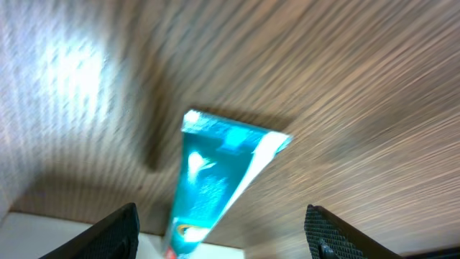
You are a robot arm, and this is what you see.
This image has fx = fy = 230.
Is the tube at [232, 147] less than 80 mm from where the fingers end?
yes
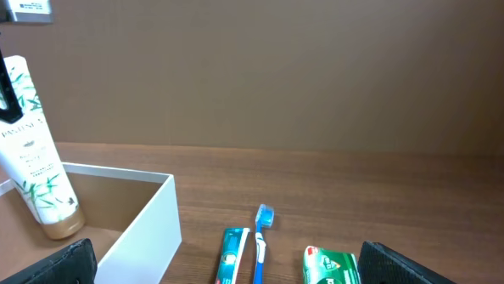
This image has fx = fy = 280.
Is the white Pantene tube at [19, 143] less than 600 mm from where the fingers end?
yes
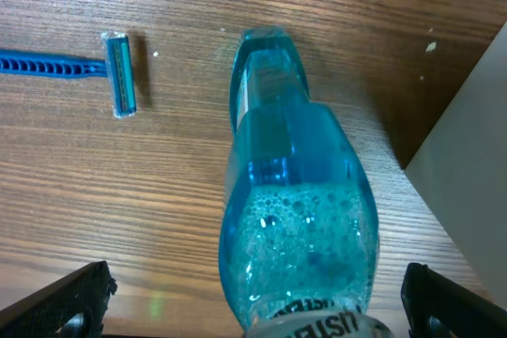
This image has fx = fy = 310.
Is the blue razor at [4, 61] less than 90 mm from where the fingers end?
no
